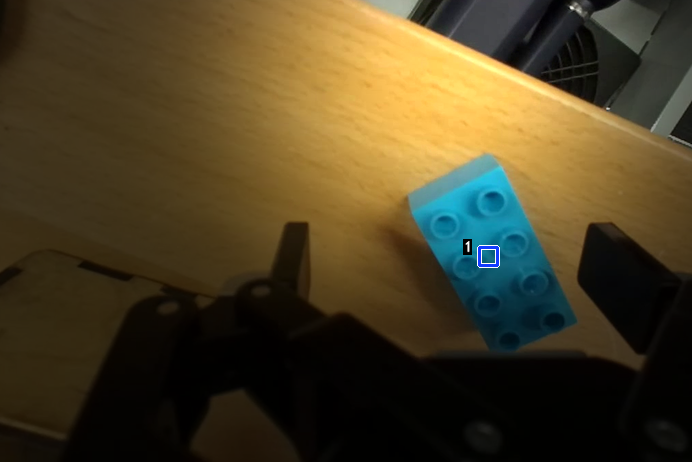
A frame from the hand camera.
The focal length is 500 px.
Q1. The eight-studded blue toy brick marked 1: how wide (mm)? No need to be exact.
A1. 31 mm

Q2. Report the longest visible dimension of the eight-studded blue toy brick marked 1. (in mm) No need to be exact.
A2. 65 mm

